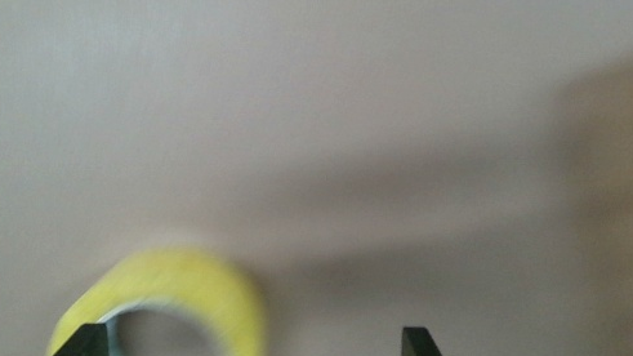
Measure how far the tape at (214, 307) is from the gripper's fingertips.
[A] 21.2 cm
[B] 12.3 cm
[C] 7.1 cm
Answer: B
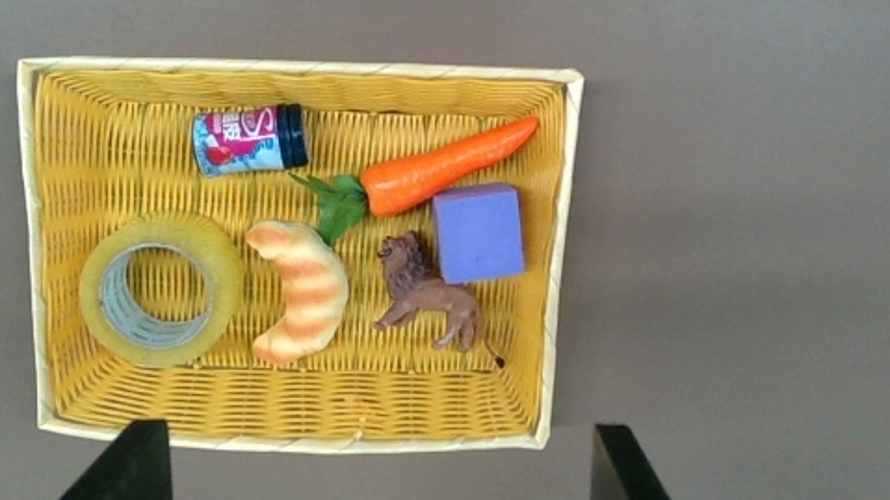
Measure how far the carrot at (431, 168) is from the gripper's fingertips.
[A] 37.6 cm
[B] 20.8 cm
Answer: A
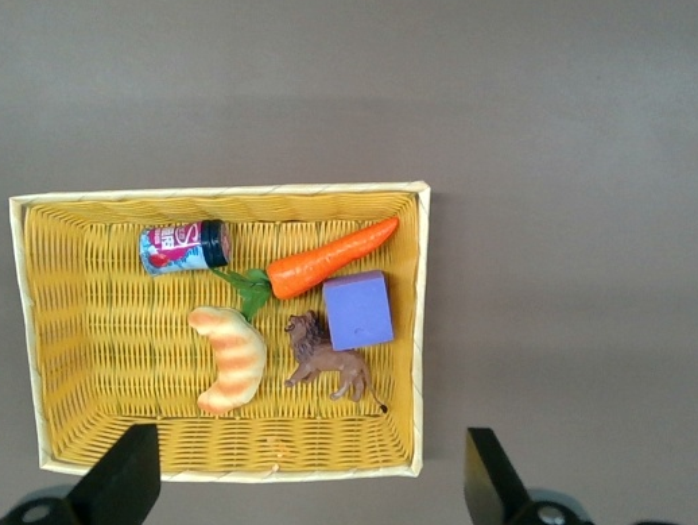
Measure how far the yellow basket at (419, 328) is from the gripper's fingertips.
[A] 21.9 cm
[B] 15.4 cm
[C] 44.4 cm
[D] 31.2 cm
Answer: D
